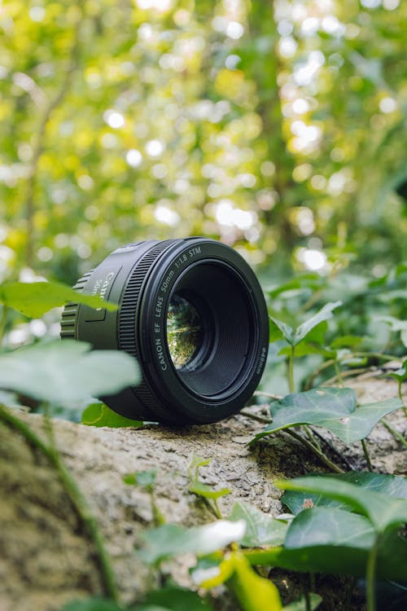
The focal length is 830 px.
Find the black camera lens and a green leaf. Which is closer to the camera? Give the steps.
Black camera lens: at (178, 327), depth ~ 31.9 cm
Green leaf: at (329, 413), depth ~ 28.5 cm
Compare the depths: 28.5 < 31.9
Closer: green leaf
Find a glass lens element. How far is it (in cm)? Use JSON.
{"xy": [183, 331], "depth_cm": 32.2}
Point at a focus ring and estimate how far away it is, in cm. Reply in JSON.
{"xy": [131, 324], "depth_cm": 28.3}
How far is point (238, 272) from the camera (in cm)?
31.5
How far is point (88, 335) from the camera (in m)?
0.294
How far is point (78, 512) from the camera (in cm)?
21.6
